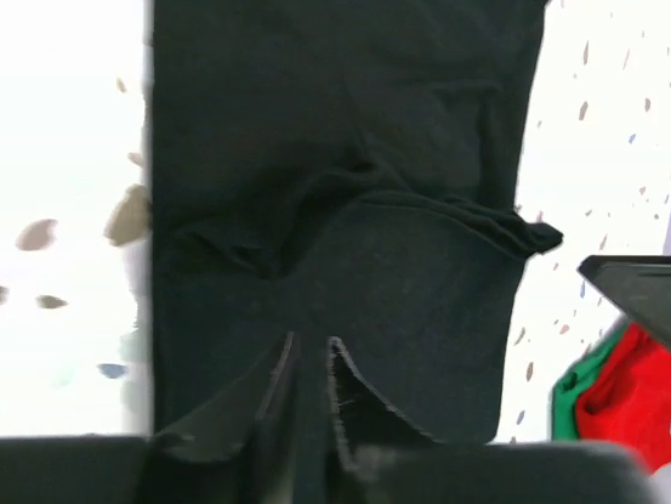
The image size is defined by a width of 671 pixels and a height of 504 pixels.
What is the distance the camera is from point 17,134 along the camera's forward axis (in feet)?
0.513

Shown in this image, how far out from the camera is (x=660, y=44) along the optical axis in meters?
0.446

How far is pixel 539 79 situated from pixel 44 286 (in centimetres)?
32.8

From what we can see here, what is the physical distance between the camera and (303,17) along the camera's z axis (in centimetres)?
20.5

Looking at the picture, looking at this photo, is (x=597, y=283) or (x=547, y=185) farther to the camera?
(x=547, y=185)

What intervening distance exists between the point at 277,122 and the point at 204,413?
0.492 ft

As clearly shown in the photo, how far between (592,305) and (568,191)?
149 millimetres

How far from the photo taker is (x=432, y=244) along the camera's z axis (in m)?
0.286

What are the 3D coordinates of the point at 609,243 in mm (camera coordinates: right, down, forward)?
(275, -8, 471)

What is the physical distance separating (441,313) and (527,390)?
18.2 cm

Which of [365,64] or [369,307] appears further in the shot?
[369,307]

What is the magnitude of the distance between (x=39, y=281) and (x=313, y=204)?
0.383ft

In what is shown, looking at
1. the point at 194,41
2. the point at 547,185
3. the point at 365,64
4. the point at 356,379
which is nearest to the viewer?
the point at 356,379

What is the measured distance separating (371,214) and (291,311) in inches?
2.64

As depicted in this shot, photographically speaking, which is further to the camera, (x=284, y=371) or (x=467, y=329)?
(x=467, y=329)

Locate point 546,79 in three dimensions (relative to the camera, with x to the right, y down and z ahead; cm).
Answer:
(15.2, -12.4, 34.0)

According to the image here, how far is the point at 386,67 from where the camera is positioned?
236 mm

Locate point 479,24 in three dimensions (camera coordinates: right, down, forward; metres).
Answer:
(0.083, -0.130, 0.272)

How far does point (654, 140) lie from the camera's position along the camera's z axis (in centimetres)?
48.5

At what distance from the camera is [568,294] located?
43.6 cm

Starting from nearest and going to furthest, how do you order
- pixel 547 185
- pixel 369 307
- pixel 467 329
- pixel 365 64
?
pixel 365 64 → pixel 369 307 → pixel 467 329 → pixel 547 185

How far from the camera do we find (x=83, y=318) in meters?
0.180

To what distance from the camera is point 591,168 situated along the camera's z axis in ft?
1.353
